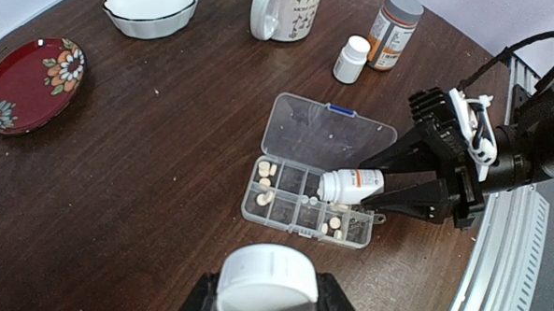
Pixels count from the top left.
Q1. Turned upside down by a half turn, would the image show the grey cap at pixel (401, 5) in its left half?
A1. yes

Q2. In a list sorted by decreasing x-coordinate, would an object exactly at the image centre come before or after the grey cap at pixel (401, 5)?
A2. after

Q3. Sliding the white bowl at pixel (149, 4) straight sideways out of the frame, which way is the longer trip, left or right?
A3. right

